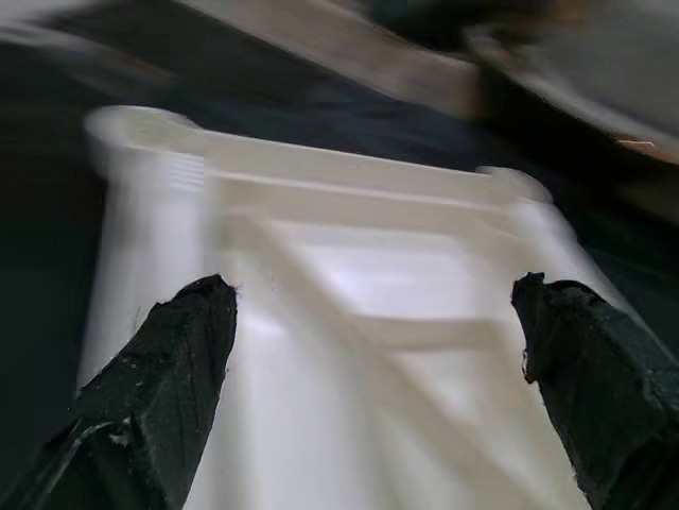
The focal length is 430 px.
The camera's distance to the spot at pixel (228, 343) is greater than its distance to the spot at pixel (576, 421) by 21 mm.
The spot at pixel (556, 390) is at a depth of 86 mm.
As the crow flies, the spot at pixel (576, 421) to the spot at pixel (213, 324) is 72 mm.
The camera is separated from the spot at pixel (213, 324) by 89 mm.
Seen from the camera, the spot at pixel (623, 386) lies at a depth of 66 mm.
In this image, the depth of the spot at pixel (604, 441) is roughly 71 mm.
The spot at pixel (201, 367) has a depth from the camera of 80 mm.
